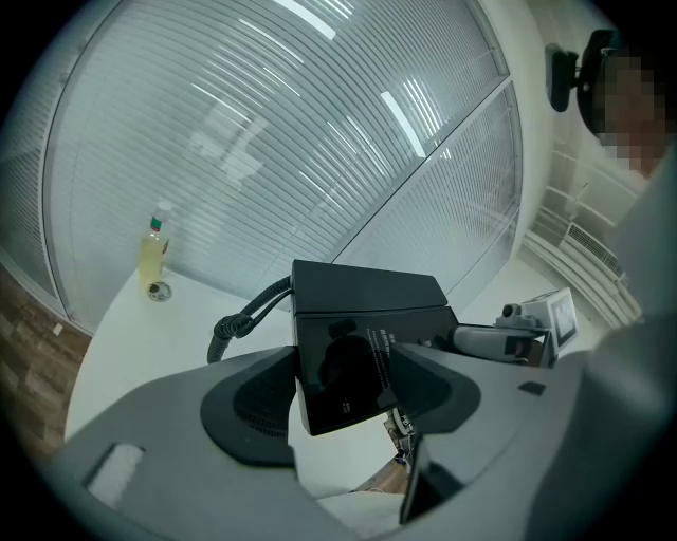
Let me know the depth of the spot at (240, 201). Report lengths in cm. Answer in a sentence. Seen from the camera, the spot at (240, 201) lies at a depth of 36.0 centimeters.
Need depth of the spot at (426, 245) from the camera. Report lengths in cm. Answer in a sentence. Looking through the camera, the spot at (426, 245) is about 73.3 centimeters away.
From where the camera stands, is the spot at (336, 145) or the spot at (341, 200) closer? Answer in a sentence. Checking the spot at (336, 145) against the spot at (341, 200), the one with less depth is the spot at (336, 145).
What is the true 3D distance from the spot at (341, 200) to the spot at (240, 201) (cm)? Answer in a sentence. Measured point to point, the spot at (341, 200) and the spot at (240, 201) are 28.5 centimeters apart.
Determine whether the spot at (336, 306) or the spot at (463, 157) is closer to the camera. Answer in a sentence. Between the spot at (336, 306) and the spot at (463, 157), the one that comes first in depth is the spot at (336, 306).
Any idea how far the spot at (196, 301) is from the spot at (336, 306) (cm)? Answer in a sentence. Taking depth into account, the spot at (196, 301) and the spot at (336, 306) are 45.9 centimeters apart.
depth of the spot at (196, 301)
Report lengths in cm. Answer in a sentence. The spot at (196, 301) lies at roughly 34.6 centimeters from the camera.
